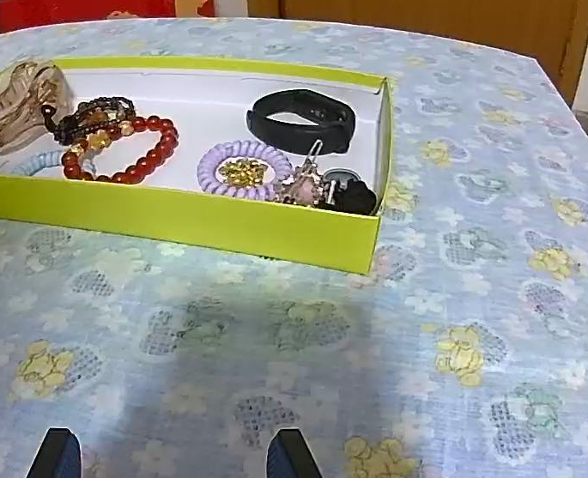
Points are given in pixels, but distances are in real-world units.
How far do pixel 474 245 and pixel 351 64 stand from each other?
0.22 metres

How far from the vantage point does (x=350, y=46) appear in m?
0.46

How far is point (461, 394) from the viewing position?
0.19 m

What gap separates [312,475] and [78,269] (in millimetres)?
175

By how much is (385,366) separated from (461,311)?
0.159 ft

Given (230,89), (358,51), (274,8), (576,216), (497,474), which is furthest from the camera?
(274,8)

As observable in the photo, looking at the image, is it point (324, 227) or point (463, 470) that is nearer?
point (463, 470)

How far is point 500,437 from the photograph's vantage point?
181 mm

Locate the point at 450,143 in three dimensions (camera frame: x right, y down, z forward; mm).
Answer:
(105, -64, 336)

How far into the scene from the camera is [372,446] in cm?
17.6

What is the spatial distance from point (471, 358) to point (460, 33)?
1131mm

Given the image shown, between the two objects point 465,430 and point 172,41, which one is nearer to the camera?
point 465,430

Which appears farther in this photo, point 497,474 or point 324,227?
point 324,227

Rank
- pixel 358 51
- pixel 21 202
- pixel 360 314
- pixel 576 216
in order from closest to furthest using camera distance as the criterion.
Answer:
pixel 360 314 < pixel 21 202 < pixel 576 216 < pixel 358 51

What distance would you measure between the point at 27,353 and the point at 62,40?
0.40 meters

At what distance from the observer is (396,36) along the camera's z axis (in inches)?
19.17

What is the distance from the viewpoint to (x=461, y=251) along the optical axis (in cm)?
25.7

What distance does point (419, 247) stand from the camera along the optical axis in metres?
0.26

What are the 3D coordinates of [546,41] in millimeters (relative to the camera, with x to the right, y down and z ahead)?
(678, -519, 1201)

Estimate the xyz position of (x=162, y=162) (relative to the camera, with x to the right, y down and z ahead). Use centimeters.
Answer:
(-7.4, -4.5, 29.5)

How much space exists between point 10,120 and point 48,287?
0.458 feet

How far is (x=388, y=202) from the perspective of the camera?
28.1 cm

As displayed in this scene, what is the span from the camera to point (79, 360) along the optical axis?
193 mm
